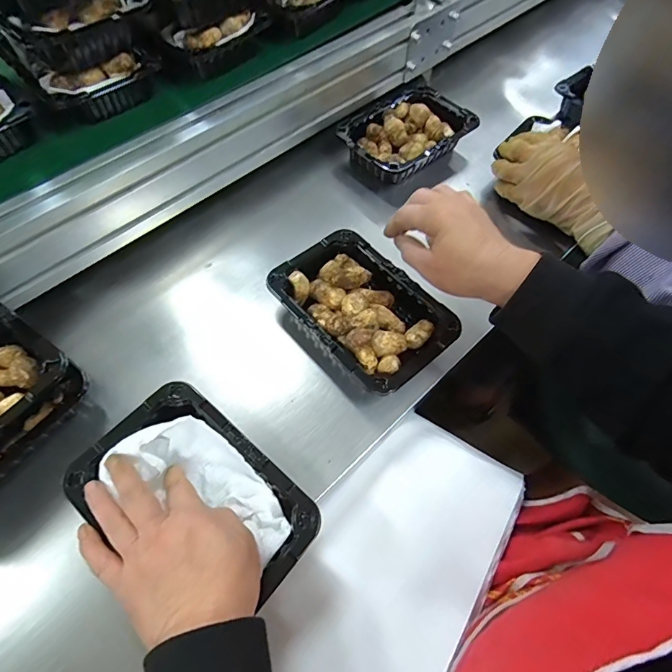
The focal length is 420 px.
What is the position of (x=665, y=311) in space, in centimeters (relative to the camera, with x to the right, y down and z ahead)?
(25.9, -2.0, 33.3)

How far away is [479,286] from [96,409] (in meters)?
0.383

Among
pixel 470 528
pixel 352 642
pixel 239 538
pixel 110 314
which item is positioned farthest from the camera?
pixel 110 314

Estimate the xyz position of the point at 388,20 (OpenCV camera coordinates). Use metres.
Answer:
(0.073, -0.443, 0.595)

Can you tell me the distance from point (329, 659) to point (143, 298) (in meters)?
0.423

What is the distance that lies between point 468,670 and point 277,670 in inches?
6.92

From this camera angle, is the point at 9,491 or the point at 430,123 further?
the point at 430,123

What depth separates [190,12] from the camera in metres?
0.442

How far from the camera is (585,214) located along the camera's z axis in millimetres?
487

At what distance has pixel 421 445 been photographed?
44.9 centimetres

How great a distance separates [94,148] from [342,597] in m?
0.511

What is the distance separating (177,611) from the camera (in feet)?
0.898

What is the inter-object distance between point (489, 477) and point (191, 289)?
42.0 centimetres

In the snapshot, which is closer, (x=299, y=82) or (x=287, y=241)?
(x=299, y=82)

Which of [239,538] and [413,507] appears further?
[413,507]

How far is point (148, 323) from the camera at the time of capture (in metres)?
0.517

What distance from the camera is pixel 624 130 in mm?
643

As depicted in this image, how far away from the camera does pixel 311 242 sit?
60.5 cm

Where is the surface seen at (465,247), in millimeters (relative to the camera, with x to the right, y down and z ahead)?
(107, -73, 350)

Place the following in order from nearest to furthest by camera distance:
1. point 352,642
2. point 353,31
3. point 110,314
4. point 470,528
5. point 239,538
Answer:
point 239,538 → point 352,642 → point 470,528 → point 110,314 → point 353,31

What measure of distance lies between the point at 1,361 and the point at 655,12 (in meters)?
0.754

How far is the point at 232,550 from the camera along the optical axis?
0.965 ft

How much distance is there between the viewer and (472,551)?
377mm
